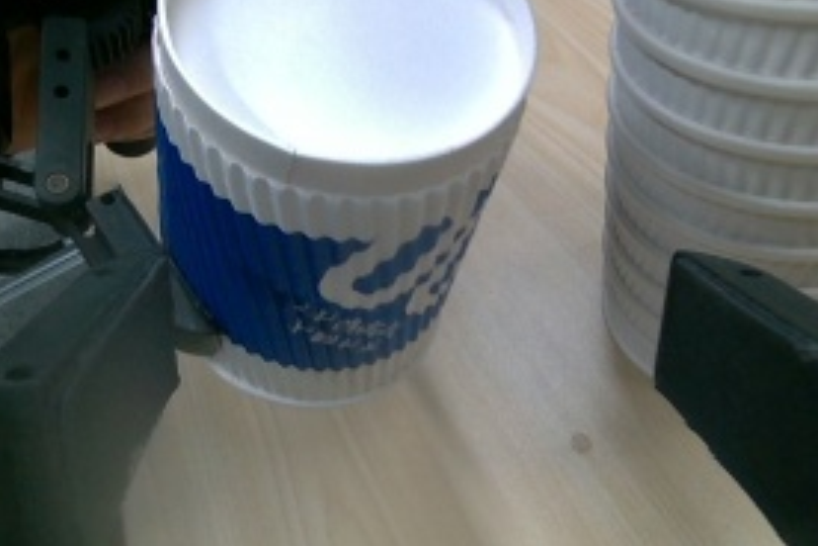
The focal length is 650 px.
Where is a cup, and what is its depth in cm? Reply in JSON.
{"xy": [345, 155], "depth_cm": 8.9}
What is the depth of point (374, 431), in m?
0.22
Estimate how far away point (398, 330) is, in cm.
12.7
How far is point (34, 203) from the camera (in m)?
0.14
